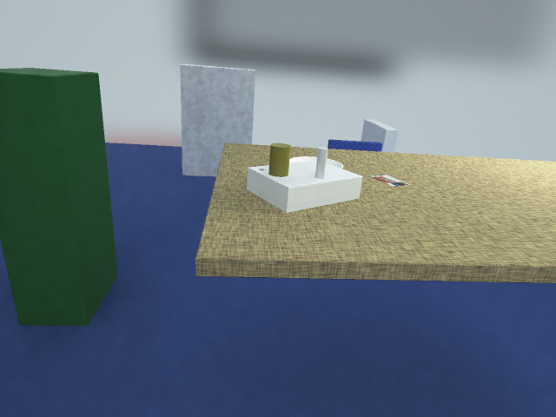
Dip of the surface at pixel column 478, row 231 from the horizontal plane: 0°
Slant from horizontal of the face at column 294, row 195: 90°
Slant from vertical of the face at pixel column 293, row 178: 89°
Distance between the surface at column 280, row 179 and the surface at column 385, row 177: 35.3 cm
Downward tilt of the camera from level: 21°
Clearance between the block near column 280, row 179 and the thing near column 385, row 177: 13.7 cm
